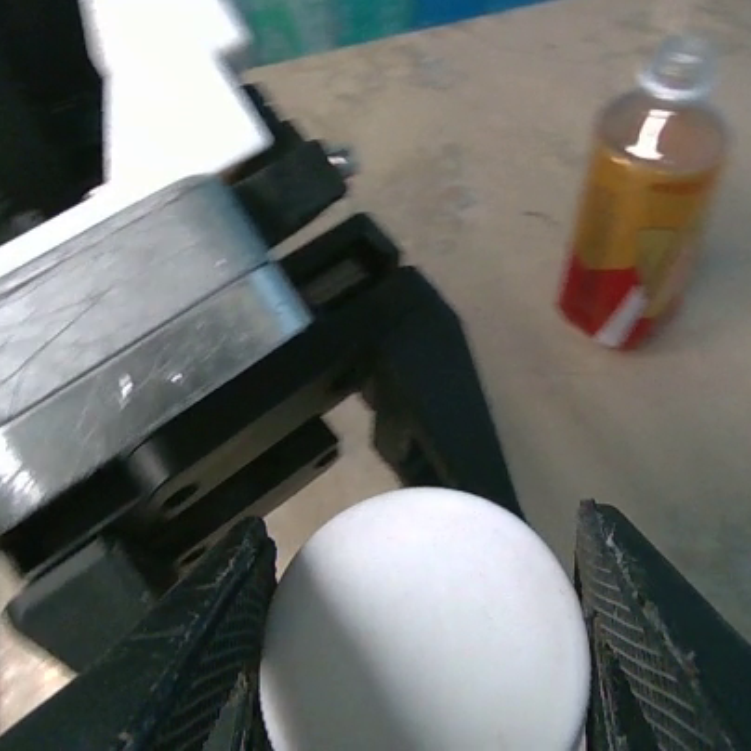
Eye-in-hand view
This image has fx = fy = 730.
How wide should I open the fingers to get around the orange-amber bottle? Answer in cm. Answer in a sentence.
=> It measures about 6.0 centimetres.
distance from camera to the orange-amber bottle? Answer in cm. Tell me briefly.
=> Estimated at 33.6 centimetres.
